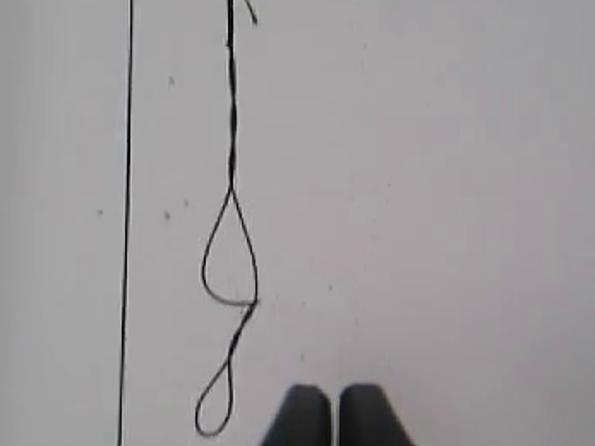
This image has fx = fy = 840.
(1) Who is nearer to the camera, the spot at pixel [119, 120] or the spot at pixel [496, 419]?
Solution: the spot at pixel [496, 419]
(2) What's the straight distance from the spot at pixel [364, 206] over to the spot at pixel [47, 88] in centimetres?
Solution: 38.2cm
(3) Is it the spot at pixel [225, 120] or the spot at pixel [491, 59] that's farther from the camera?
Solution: the spot at pixel [225, 120]
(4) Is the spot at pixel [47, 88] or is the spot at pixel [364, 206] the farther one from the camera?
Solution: the spot at pixel [47, 88]
